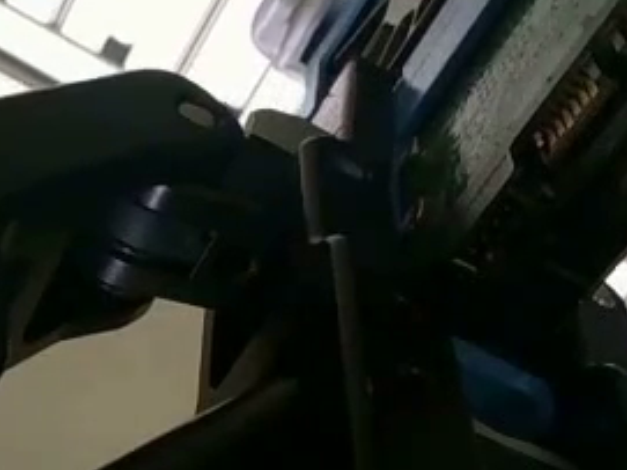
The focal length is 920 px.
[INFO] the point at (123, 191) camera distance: 10.2 cm.
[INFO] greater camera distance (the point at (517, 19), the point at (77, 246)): The point at (517, 19).
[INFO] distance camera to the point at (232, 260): 11.1 cm.
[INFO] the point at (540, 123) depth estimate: 11.0 cm.
